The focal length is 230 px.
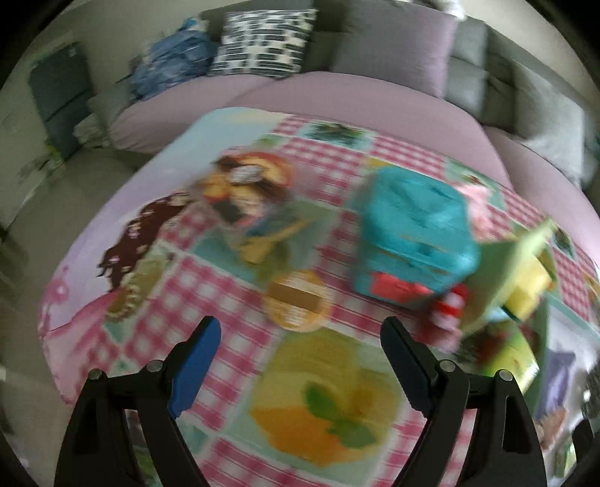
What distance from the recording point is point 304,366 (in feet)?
0.529

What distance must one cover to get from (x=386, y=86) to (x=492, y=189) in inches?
19.83

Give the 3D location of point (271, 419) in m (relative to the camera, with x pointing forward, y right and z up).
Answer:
(0.138, -0.020, -0.119)

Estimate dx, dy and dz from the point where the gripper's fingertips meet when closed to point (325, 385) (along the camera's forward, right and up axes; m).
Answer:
(0.022, 0.020, -0.060)

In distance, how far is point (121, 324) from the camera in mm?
176

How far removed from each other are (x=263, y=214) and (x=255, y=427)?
6.39 inches

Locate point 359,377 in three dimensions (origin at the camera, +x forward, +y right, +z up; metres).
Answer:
(0.155, 0.046, -0.091)

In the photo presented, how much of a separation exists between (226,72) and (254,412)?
3.531 ft

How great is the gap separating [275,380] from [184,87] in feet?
3.403

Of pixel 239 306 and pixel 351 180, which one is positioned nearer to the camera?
pixel 239 306

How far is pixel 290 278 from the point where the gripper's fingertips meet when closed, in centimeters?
6.0

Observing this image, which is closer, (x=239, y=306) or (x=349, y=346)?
(x=349, y=346)

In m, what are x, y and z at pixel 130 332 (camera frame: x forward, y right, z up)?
(0.172, -0.164, -0.073)

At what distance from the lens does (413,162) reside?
0.299 meters

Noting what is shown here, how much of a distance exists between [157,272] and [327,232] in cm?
18.4

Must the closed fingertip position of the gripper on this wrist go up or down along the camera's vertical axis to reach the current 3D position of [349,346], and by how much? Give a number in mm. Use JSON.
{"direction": "down", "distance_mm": 34}

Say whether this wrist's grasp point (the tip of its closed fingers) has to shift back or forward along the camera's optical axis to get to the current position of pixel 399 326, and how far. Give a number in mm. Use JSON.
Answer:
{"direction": "back", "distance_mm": 35}

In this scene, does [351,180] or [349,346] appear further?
[351,180]

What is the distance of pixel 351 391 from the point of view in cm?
14.9

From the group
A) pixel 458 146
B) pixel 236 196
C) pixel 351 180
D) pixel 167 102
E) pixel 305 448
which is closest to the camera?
pixel 305 448

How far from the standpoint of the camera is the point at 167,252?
0.730 ft

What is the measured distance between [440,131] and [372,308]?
1.500ft

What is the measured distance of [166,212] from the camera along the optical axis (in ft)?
0.824

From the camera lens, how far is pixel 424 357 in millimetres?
74

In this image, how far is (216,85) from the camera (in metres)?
0.631

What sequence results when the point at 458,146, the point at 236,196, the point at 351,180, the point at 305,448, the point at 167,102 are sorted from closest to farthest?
the point at 305,448, the point at 236,196, the point at 351,180, the point at 458,146, the point at 167,102

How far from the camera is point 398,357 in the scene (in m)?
0.087
